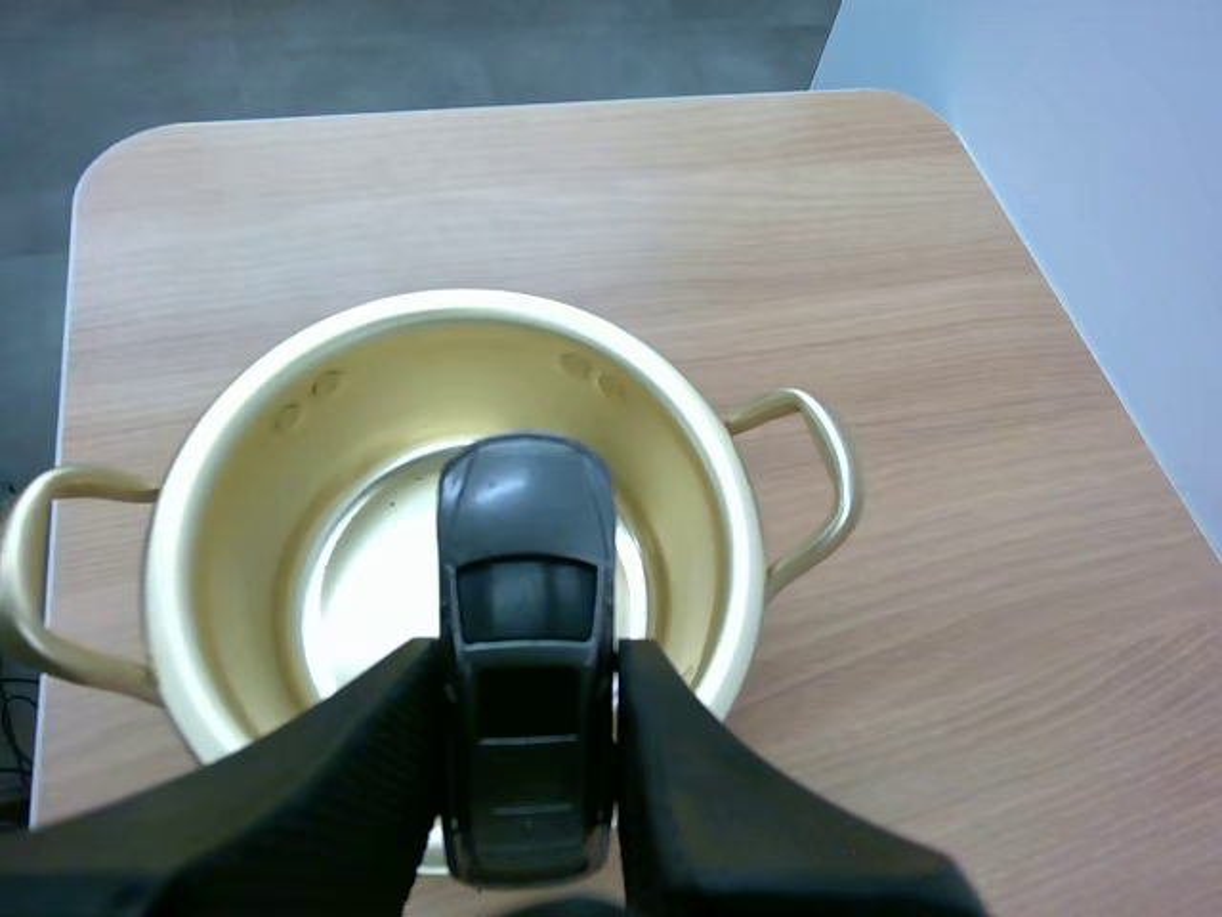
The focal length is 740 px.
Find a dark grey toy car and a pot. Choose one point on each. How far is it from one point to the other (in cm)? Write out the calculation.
Dark grey toy car: at (524, 648), depth ≈ 10.2 cm
Pot: at (247, 476), depth ≈ 21.7 cm
Difference in the image plane ≈ 9.8 cm
Depth difference = 21.7 − 10.2 = 11.5 cm
Straight-line distance = √(difference in the image plane² + depth difference²) = √(9.8² + 11.5²) = 15.1 cm
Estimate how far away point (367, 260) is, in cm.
32.1
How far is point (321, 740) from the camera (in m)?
0.08
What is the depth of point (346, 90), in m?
1.37
